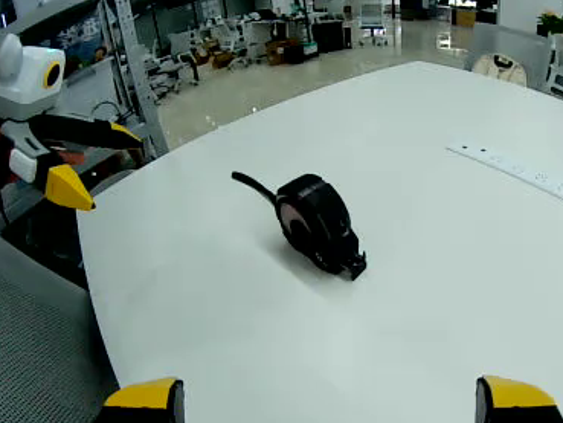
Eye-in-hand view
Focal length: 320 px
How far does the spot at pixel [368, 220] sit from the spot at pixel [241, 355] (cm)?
About 21.6 centimeters.
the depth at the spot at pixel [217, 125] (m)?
About 2.890 meters.
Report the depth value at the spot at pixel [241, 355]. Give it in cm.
About 27.3 centimeters.
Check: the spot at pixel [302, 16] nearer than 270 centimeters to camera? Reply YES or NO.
NO.
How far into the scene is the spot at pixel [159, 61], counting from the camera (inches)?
About 169.0 inches.
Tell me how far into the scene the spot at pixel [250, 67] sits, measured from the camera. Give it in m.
About 4.598 meters.
